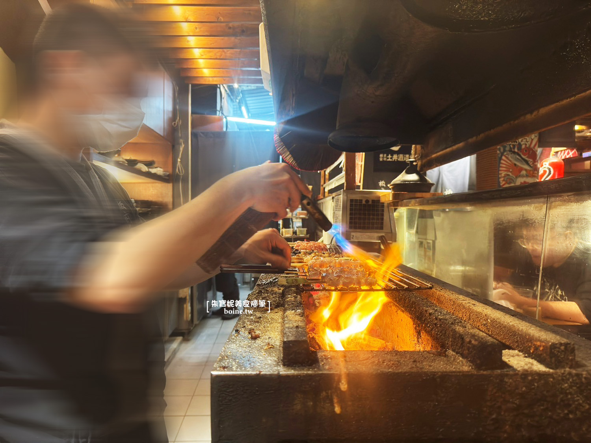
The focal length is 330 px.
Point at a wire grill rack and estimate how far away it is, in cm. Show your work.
Location: (381, 275)
Edge pixels: (287, 278), (432, 285)
Size in pixels = √((432 - 287)² + (285 - 278)²) = 145 px
Real size ≈ 34.1 cm
Distance from the camera = focal length × real size / size in pixels = 330 × 34.1 / 145 = 77.6 cm
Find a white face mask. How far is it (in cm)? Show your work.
Location: (110, 126)
Edge pixels: (80, 137), (144, 113)
Size in pixels = √((144 - 80)² + (137 - 113)²) = 68 px
Real size ≈ 12.6 cm
Distance from the camera = focal length × real size / size in pixels = 330 × 12.6 / 68 = 61.1 cm
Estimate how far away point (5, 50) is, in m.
0.803
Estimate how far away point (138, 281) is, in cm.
39.0
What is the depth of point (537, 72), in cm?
62.2
